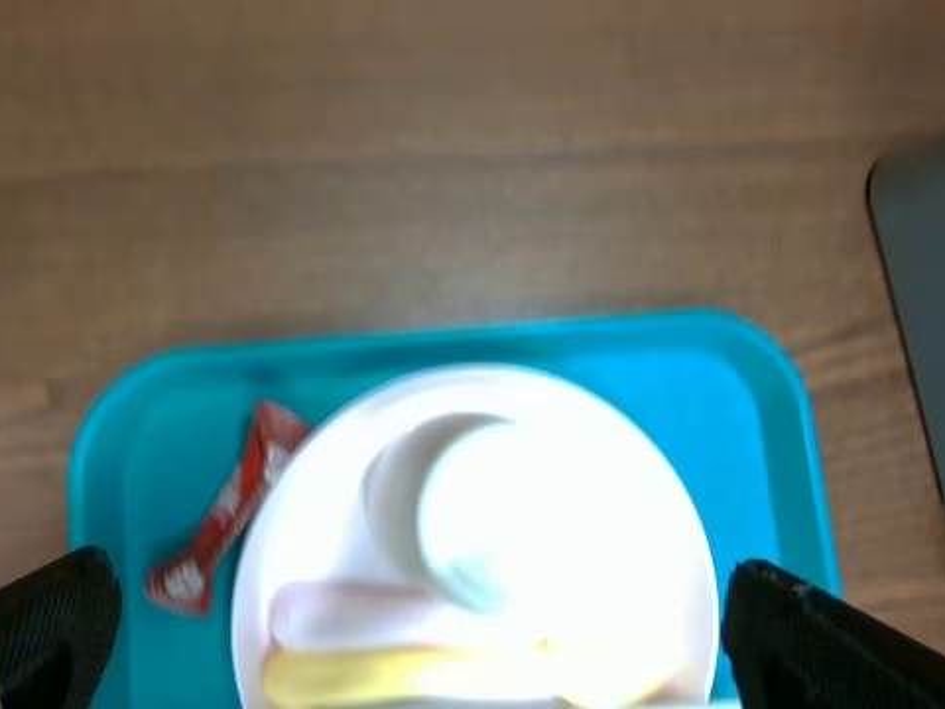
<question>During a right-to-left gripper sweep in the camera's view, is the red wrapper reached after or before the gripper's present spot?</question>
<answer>After</answer>
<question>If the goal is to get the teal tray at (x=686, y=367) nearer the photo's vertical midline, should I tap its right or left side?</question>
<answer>Right</answer>
